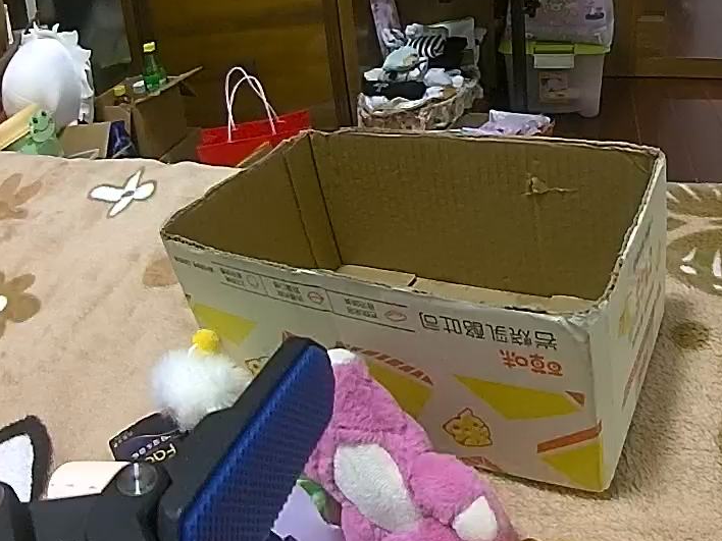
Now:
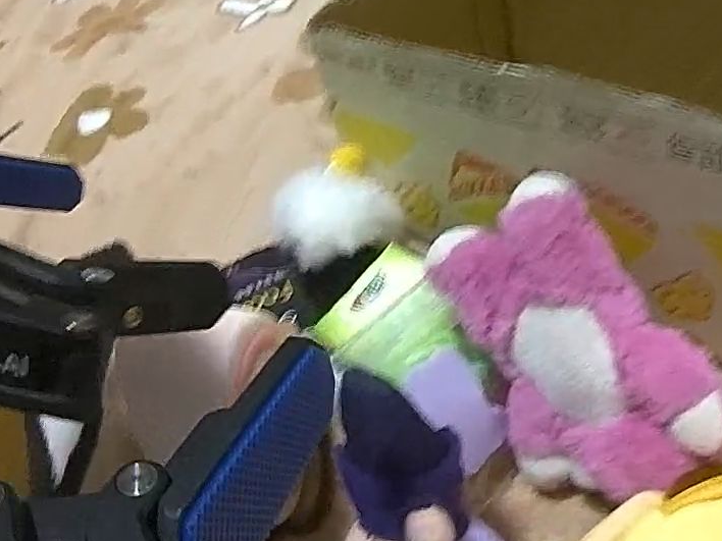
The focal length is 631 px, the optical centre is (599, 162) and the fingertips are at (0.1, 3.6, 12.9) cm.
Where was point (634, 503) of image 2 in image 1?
out of view
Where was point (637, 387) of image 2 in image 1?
[423, 499]
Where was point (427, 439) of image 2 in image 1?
out of view
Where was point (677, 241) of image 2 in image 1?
[449, 388]
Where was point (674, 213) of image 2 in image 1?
[439, 368]
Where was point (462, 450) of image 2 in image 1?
out of view
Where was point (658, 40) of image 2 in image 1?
[446, 215]
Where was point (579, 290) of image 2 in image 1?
[370, 432]
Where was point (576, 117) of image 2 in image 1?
[355, 304]
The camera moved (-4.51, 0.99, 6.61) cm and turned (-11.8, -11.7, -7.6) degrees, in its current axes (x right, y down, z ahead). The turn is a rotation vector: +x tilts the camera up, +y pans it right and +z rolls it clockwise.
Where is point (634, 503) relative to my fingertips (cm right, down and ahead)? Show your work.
In image 1: out of view, so can't triangulate
Depth by eye: about 16.2 cm
Right of the camera: about 1.0 cm
Down from the camera: about 9.8 cm
From the fingertips = (right, down, depth) - fingertips = (1.0, 9.8, 16.2) - (0.1, 3.6, 12.9) = (0.9, 6.2, 3.3) cm
Between the fingers? no
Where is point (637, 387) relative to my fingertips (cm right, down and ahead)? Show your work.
In image 1: (423, 499)
Lens distortion: too large to triangulate
Depth by eye: about 17.4 cm
Right of the camera: about 1.1 cm
Down from the camera: about 6.5 cm
From the fingertips = (right, down, depth) - fingertips = (1.1, 6.5, 17.4) - (0.1, 3.6, 12.9) = (1.0, 2.9, 4.5) cm
Between the fingers? no
